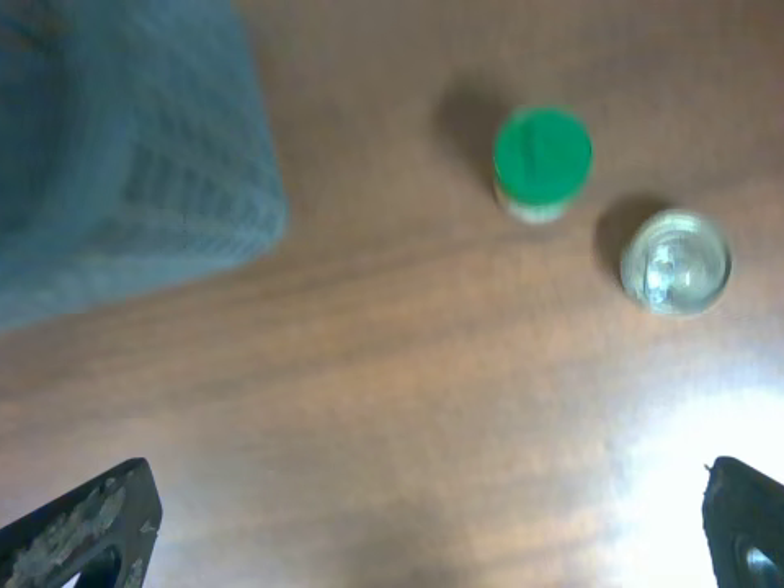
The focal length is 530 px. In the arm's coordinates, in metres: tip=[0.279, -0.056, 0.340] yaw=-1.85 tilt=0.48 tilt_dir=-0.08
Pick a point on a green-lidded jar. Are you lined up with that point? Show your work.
Green-lidded jar: pixel (543, 146)
Going straight down, the gripper lands at: (480, 349)
Error right in the image ≈ 0.045 m
Error up in the image ≈ 0.145 m
Image right, in the arm's axes = (cos(yaw), sin(yaw)) = (cos(-1.85), sin(-1.85)) = (-0.276, -0.961)
Image up, in the arm's axes = (-sin(yaw), cos(yaw)) = (0.961, -0.276)
Move = error right × image right + error up × image up = 0.045 × (-0.276, -0.961) + 0.145 × (0.961, -0.276) = (0.127, -0.083) m
New position = tip + move = (0.279, -0.056) + (0.127, -0.083) = (0.406, -0.139) m
Length of the move = √(0.127² + (-0.083)²) = 0.152 m
Lined up (within 0.02 m)? 0.152 ≥ 0.02, so no
